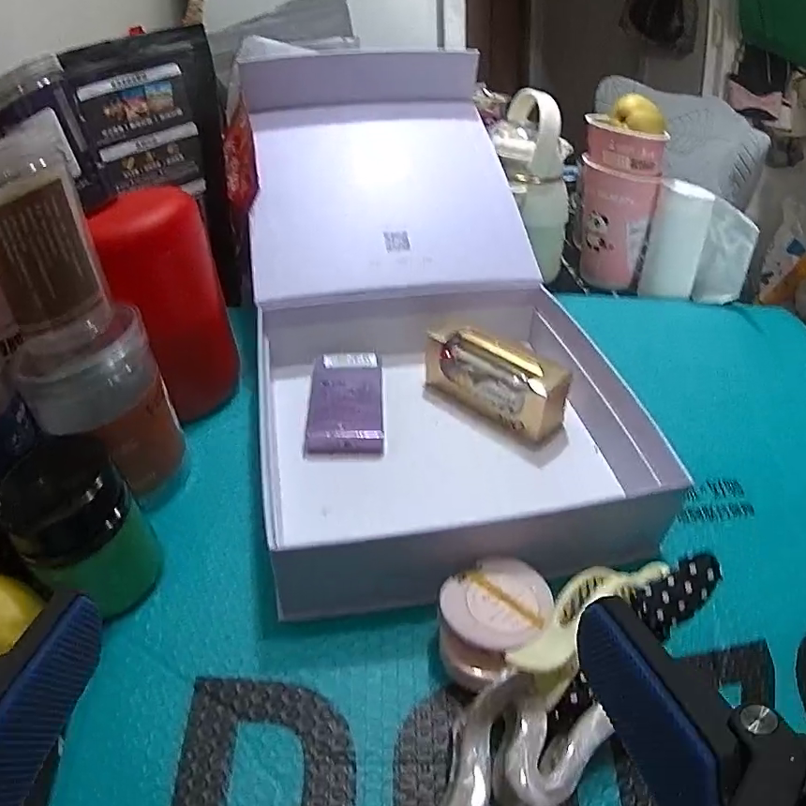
Q1. Would the green jar survive a crop that discards the right half of the image?
A1. Yes

Q2. If pixel rows were numbered from the bottom of the photo upward, which of the green jar or the red canister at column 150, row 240 would sit on a lower-numbered row?
A2. The green jar

